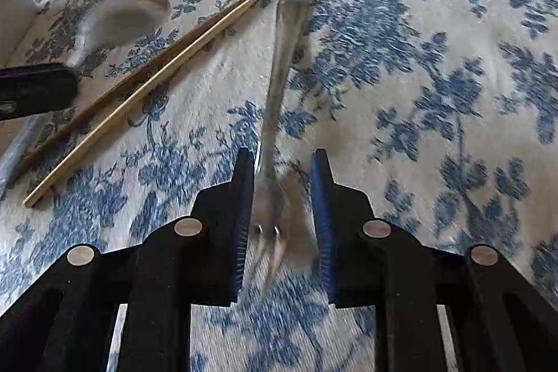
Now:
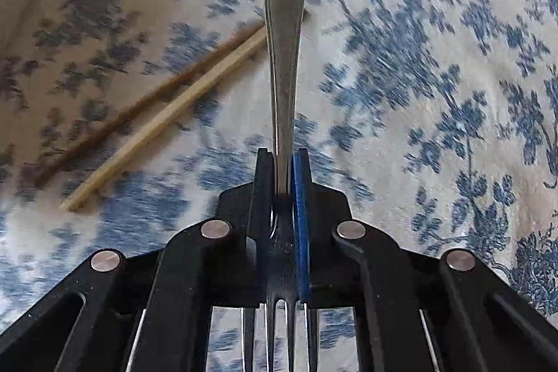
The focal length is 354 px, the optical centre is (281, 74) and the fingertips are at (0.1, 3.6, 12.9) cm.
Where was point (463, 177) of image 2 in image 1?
[450, 164]
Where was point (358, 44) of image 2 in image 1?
[320, 23]
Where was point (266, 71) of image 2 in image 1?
[217, 61]
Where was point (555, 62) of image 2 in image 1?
out of view
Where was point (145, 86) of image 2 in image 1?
[105, 88]
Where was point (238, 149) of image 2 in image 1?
[181, 142]
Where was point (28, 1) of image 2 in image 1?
[26, 26]
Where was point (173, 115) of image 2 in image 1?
[123, 112]
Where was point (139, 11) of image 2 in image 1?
[113, 21]
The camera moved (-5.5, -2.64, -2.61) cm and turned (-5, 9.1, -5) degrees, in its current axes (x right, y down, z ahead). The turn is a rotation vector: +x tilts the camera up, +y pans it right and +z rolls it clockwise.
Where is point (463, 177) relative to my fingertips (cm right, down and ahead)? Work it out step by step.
In image 1: (450, 164)
Lens distortion: too large to triangulate
Depth by eye ≈ 17.4 cm
Right of the camera ≈ 10.2 cm
Down from the camera ≈ 5.8 cm
Offset = (right, down, depth) − fingertips = (10.2, 5.8, 17.4) − (0.1, 3.6, 12.9) = (10.1, 2.2, 4.5) cm
Would closing now pinch that exact spot? no
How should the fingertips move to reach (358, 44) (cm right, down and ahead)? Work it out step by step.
In image 1: (320, 23)
Lens distortion: small
With the camera's turn undone = (320, 23) rotated by (5, -9.1, 5) degrees = (270, -7)
Disparity in x = 270 − 358 = -88 px
Pixels from centre = 270 − 281 = -11 px
Depth = (focal length × move right − pixels from centre × move ahead) / disparity = (354 × (-5.5) − (-11) × (-2.61)) / (-88) = (-1947 − 28.71) / (-88) = -1975.71 / (-88) = 22.5 cm
Right of the camera = (x − centre x) × depth / focal length = (358 − 281) × 22.5 / 354 = 4.9 cm
Down from the camera = (y − centre y) × depth / focal length = (44 − 74) × 22.5 / 354 = -1.9 cm
Offset = (right, down, depth) − fingertips = (4.9, -1.9, 22.5) − (0.1, 3.6, 12.9) = (4.8, -5.5, 9.6) cm
Would closing now pinch that exact spot? no
